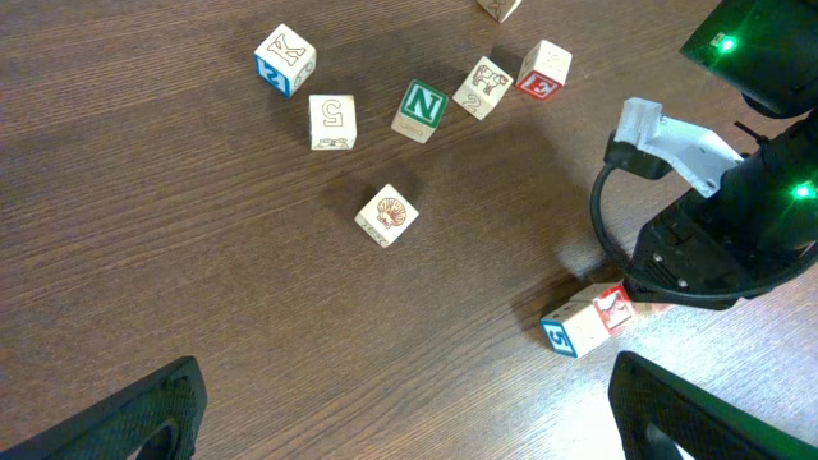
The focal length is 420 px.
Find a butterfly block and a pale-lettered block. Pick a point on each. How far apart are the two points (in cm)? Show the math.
Butterfly block: at (387, 215), depth ≈ 28.2 cm
Pale-lettered block: at (285, 53), depth ≈ 28.2 cm
Offset across the image ≈ 13.1 cm
Depth offset = 28.2 − 28.2 = 0.0 cm
Straight-line distance = √(offset across the image² + depth offset²) = √(13.1² + 0.0²) = 13.1 cm
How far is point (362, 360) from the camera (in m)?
0.291
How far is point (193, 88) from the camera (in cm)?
29.3
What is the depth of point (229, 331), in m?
0.273
